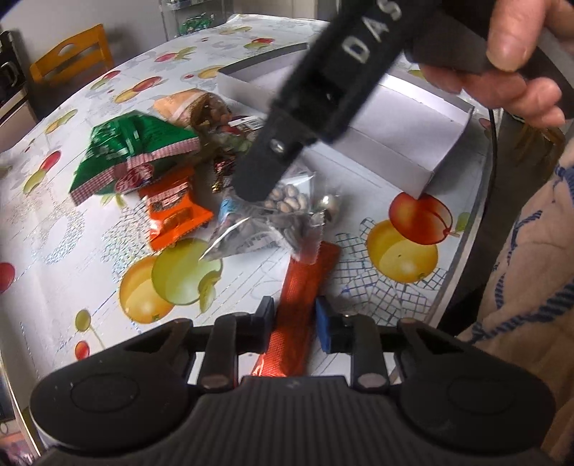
true distance the point at <81, 139> to the fruit-patterned tabletop at <72, 229>:
19.9 cm
spatial distance the point at <396, 80> to the orange bar at <300, 305>:
35.3 cm
depth to the orange bar at <300, 305>:
15.3 cm
the fruit-patterned tabletop at <72, 229> camera distance:
20.9 cm
depth of the point at <461, 46>:
8.1 cm
the point at <490, 89> distance to camera:
9.1 cm
nearest pick (the point at <81, 139>, the point at <84, 264>):
the point at <84, 264>
